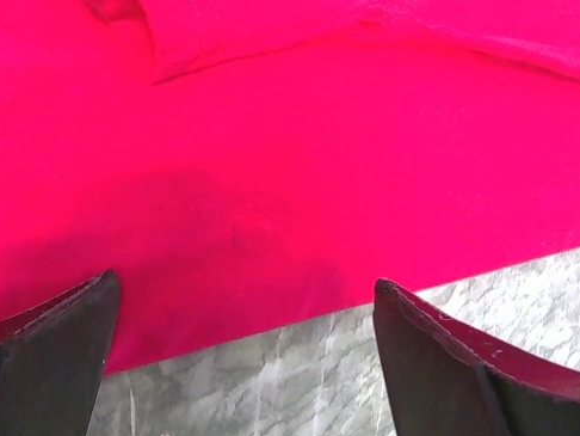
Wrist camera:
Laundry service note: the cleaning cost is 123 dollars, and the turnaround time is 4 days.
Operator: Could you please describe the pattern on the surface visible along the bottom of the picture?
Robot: Grey and white marbled streaks
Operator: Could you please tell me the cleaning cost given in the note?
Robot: The cleaning cost is 123 dollars.
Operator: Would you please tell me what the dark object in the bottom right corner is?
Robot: A gripper finger
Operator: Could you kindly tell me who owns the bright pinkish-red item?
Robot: Can't tell from the photo
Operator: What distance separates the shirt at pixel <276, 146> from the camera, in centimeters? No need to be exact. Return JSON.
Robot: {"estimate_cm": 18}
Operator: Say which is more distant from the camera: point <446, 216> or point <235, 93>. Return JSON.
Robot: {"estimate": "point <446, 216>"}
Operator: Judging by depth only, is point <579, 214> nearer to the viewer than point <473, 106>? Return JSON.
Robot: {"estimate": false}
